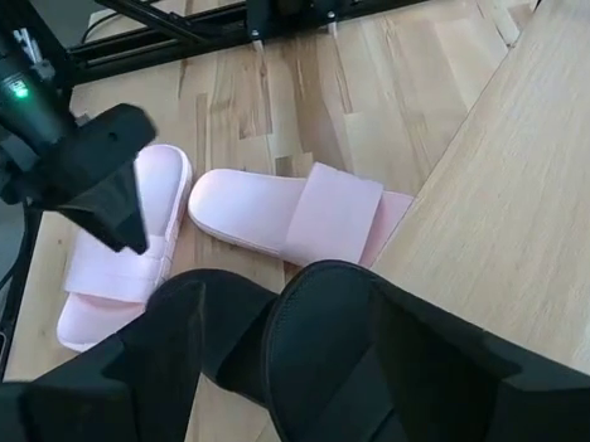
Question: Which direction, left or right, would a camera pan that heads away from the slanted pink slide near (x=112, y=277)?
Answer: right

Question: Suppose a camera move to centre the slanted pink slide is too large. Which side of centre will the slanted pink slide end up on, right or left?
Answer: right

